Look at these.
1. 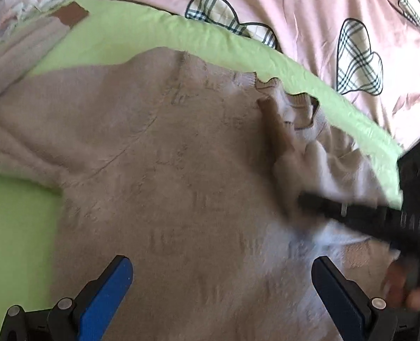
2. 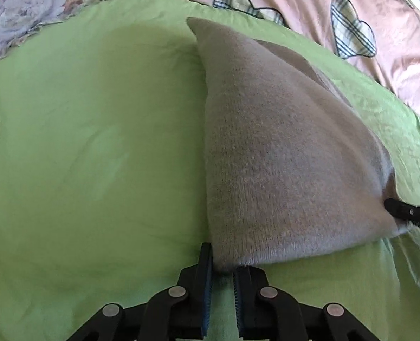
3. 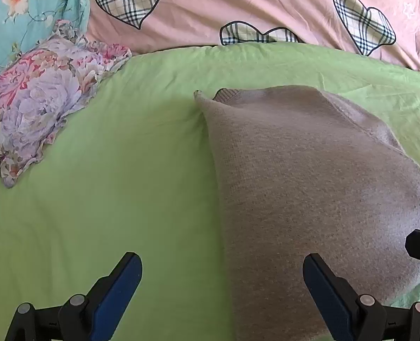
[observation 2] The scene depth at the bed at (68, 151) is 13 cm.
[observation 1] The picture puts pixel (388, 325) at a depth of 4 cm.
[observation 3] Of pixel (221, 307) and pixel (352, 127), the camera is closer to pixel (221, 307).
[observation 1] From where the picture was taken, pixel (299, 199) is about 18 cm away.
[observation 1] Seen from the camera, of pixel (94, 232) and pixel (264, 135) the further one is pixel (264, 135).
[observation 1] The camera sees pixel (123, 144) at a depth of 17 cm.
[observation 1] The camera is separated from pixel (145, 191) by 15 cm.
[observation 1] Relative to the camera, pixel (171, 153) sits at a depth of 18 cm.
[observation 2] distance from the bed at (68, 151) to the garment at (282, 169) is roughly 14 cm
